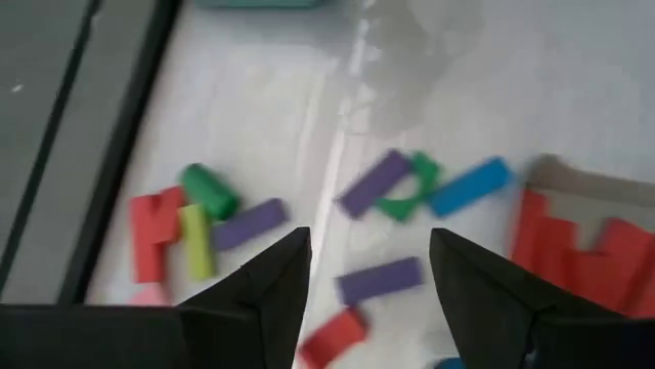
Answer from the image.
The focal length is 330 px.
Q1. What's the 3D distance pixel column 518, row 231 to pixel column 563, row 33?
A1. About 7.8 inches

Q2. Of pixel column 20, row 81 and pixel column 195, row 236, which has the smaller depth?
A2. Pixel column 195, row 236

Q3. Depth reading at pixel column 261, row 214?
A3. About 12.7 inches

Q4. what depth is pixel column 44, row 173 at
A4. About 15.9 inches

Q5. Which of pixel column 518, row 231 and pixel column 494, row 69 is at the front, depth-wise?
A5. Pixel column 518, row 231

